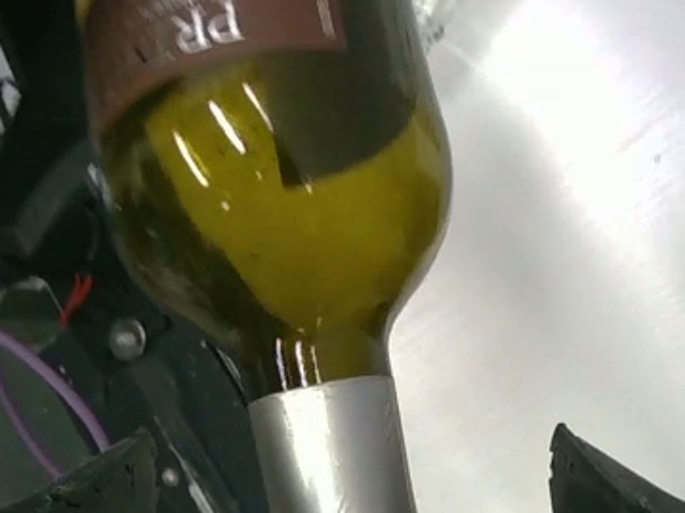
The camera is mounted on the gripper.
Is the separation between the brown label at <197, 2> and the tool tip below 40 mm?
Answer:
No.
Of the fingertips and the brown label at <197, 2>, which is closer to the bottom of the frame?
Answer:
The fingertips.
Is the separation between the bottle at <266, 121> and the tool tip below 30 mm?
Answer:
No.
